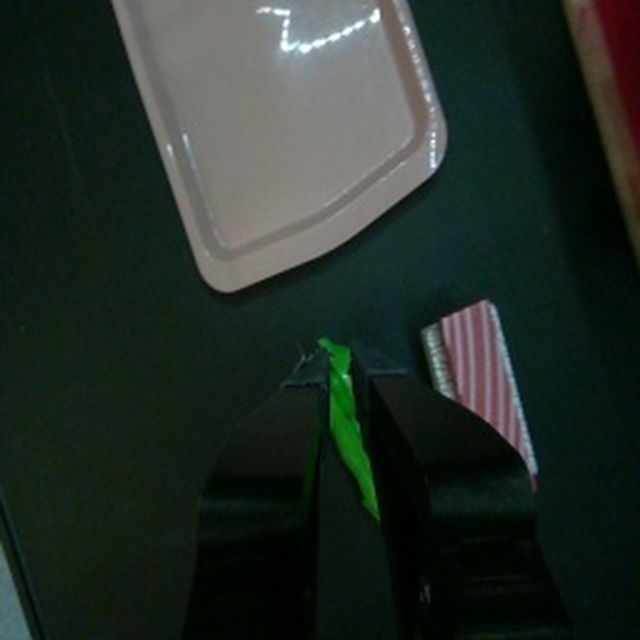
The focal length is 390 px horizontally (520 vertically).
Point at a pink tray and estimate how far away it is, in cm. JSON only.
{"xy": [291, 126], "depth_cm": 23.7}
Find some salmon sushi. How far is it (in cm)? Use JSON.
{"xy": [483, 381], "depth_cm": 19.9}
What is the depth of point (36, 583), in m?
0.244
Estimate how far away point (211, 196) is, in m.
0.240
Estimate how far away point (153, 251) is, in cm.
24.4
